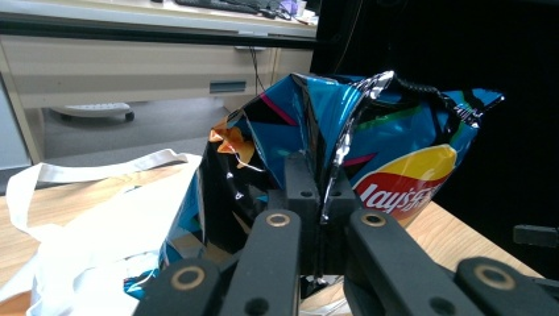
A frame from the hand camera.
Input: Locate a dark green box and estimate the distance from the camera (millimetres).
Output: dark green box not found
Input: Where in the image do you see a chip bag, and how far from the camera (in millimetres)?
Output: x=368, y=144, 111mm
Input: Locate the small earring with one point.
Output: can't see any small earring
